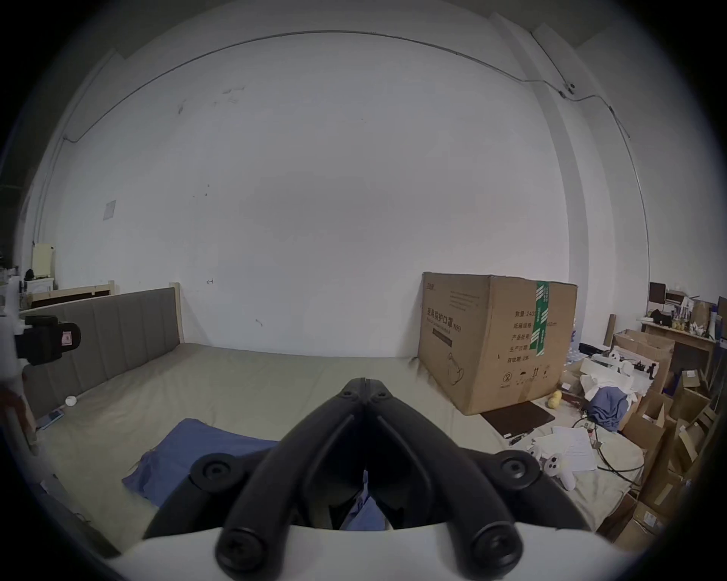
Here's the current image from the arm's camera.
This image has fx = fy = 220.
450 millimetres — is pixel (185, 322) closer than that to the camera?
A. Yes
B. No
B
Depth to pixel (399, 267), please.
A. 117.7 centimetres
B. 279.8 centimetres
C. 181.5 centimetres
A
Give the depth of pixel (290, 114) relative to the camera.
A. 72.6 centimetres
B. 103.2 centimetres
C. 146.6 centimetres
B
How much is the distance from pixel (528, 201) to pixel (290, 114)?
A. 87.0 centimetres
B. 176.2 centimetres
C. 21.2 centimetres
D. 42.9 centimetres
B
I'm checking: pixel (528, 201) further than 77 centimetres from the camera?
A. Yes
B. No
A
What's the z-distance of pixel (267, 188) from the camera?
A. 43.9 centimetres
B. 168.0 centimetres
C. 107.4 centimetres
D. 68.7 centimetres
C
